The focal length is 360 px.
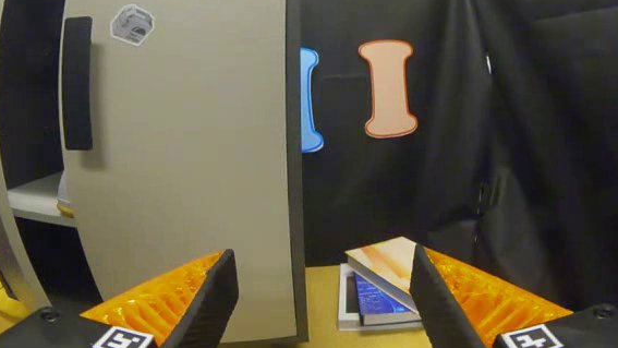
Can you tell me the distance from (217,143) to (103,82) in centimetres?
13.1

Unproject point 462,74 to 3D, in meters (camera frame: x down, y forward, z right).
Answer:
(-0.325, 0.936, 0.467)

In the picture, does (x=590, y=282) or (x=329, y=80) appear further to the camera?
(x=329, y=80)

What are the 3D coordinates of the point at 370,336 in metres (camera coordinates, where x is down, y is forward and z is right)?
(0.371, 0.613, 0.112)

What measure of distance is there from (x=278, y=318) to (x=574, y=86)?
74.6cm

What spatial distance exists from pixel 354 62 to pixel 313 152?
1.012 ft

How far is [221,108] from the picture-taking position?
318 mm

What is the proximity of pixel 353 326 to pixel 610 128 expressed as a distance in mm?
684

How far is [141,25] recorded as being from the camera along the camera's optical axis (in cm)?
27.2

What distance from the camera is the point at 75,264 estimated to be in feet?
1.860

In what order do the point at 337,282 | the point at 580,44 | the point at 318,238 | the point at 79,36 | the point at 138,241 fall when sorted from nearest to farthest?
the point at 79,36 → the point at 138,241 → the point at 580,44 → the point at 337,282 → the point at 318,238

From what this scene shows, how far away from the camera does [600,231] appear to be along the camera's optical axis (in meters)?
0.555

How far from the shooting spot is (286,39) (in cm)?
31.4

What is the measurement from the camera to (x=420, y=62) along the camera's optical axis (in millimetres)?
934

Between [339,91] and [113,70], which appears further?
[339,91]

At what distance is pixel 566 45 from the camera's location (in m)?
0.558

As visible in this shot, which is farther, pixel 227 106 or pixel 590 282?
pixel 590 282

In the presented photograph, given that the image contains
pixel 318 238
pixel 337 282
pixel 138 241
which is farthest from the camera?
pixel 318 238

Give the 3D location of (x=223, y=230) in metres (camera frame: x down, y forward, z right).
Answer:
(0.069, 0.351, -0.087)

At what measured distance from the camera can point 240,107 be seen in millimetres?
323

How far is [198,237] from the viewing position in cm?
34.4

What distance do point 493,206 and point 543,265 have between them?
27.2 centimetres

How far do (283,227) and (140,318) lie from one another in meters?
0.275
